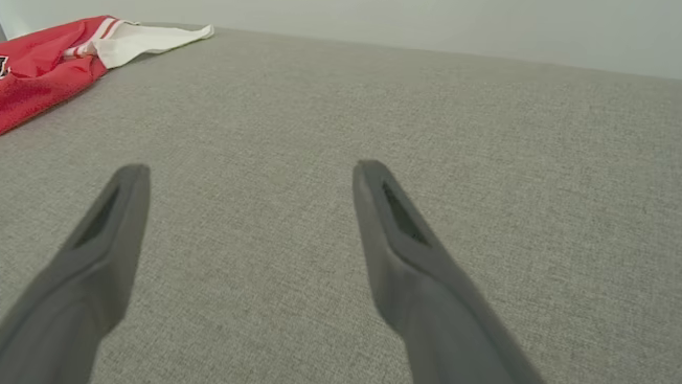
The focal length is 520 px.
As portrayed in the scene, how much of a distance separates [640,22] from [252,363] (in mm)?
494

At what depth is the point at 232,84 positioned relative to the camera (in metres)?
0.357

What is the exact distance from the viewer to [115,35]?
452mm

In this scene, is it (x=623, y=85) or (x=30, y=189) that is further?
(x=623, y=85)

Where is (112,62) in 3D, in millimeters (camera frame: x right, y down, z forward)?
(-193, -108, 402)

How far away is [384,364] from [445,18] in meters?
0.485

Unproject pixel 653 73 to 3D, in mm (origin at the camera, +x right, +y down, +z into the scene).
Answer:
(300, -116, 525)

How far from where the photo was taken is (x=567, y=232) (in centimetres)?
22.7

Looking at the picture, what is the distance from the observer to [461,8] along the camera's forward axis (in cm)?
57.0

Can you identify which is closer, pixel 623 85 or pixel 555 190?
pixel 555 190

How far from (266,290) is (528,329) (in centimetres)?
9.6

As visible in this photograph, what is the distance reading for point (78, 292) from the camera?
71 millimetres

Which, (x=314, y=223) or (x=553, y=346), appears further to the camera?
(x=314, y=223)

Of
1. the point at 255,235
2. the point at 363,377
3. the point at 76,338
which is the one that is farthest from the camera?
the point at 255,235

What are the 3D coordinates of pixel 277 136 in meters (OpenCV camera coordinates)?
(-0.037, -0.032, 0.293)

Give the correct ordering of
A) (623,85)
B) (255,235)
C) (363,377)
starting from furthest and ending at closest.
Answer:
(623,85) → (255,235) → (363,377)

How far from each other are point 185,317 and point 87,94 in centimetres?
24.4

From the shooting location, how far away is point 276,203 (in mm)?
249

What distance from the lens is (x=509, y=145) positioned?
0.278 meters

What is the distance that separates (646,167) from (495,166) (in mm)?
69

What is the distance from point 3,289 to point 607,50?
55.2cm

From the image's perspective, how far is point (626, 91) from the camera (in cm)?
33.3

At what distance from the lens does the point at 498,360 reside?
2.79 inches
